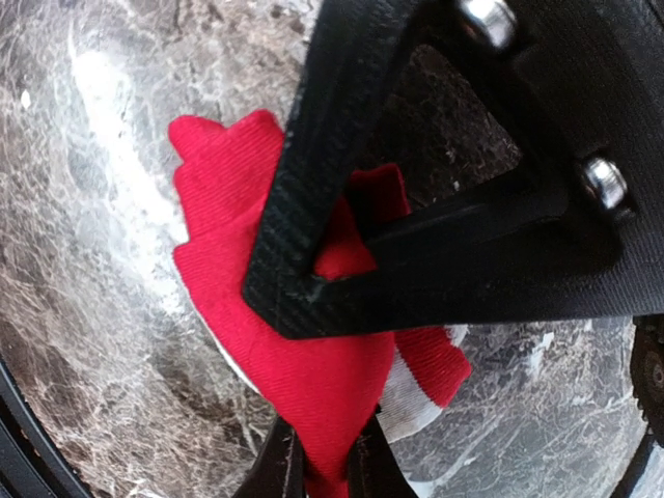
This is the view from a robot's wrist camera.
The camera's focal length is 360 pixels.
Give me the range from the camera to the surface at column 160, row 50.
0.076m
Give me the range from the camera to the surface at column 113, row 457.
0.088m
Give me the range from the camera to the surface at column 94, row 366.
0.084m
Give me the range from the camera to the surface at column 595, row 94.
0.025m
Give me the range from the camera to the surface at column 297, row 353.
0.068m
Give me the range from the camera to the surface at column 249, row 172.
0.062m
